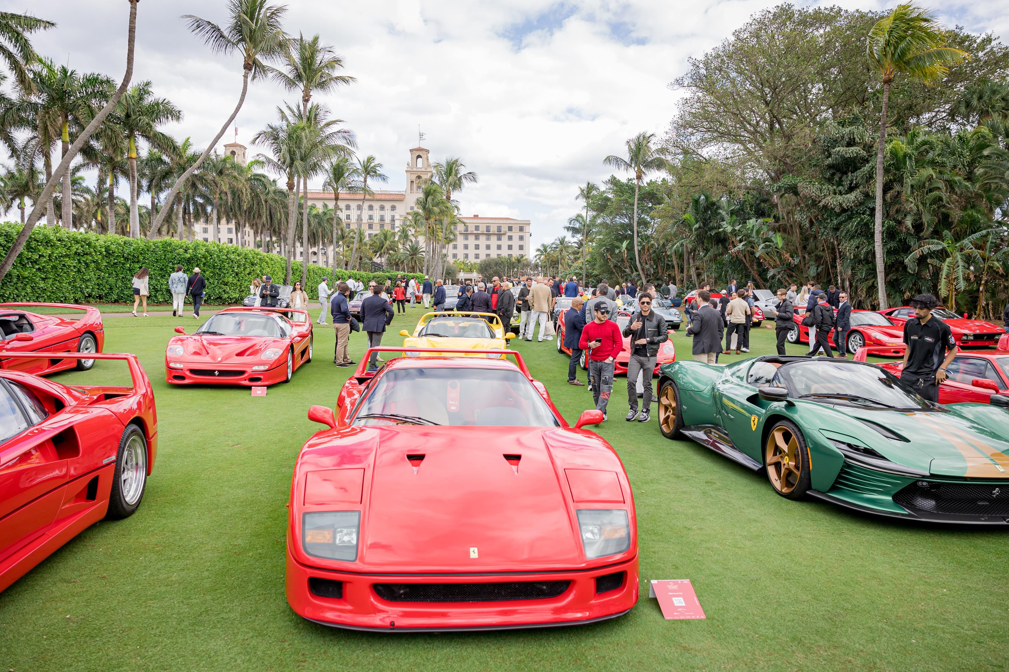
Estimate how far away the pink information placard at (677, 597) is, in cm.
285.9
